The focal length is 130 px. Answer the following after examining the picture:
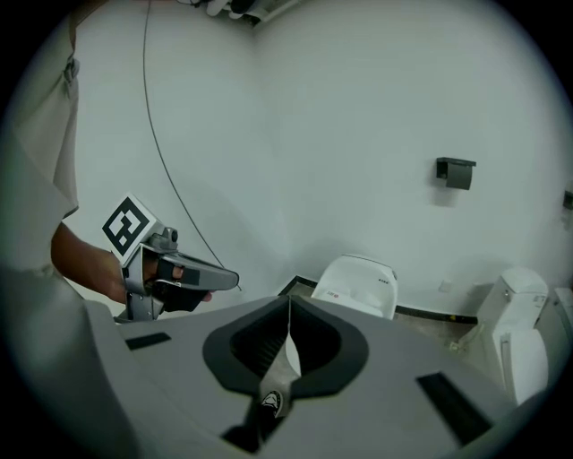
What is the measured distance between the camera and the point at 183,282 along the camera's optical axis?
0.423 ft

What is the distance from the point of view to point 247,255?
34.72 inches

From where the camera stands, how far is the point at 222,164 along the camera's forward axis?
669mm

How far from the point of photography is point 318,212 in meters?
0.935

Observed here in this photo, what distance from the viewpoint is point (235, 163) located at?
2.406 feet

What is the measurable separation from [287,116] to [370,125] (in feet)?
1.767

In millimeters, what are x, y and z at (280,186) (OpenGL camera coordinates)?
(-61, 348, -1041)

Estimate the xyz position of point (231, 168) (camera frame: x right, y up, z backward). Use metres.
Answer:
(-0.332, 0.361, -0.716)

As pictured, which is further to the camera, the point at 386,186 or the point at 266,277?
the point at 266,277

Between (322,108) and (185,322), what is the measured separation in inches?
39.01

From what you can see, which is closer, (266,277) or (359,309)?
(359,309)

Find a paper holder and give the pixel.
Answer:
(456, 170)

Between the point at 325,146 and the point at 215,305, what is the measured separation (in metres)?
1.173

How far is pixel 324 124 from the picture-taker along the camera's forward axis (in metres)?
0.664

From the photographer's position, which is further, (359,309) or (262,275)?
(262,275)

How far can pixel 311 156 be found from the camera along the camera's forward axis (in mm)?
802

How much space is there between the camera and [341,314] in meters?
0.073

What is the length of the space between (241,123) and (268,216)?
66.3 cm
